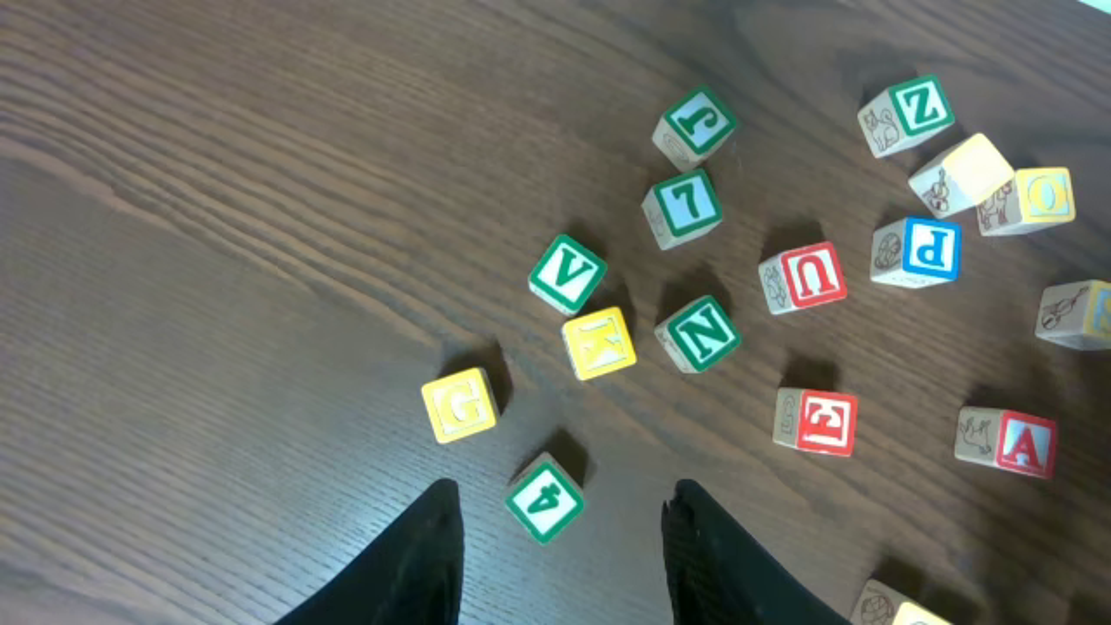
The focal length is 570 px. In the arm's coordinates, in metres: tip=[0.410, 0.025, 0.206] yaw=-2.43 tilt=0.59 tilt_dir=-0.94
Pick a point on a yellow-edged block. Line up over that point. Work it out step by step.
Yellow-edged block: pixel (596, 332)
Spot straight below the gripper: (534, 426)
Error right in the picture ~ 0.030 m
Error up in the picture ~ 0.048 m
Picture right, in the arm's axes = (cos(yaw), sin(yaw)) = (cos(-2.43), sin(-2.43)) = (-0.757, -0.653)
Picture up, in the arm's axes = (-sin(yaw), cos(yaw)) = (0.653, -0.757)
Move = error right * picture right + error up * picture up = 0.030 * (-0.757, -0.653) + 0.048 * (0.653, -0.757) = (0.009, -0.056) m
New position = tip + move = (0.410, 0.025) + (0.009, -0.056) = (0.419, -0.031) m
Distance to move = sqrt(0.009**2 + (-0.056)**2) = 0.057 m
Lined up already (within 0.02 m)? 0.057 >= 0.02, so no
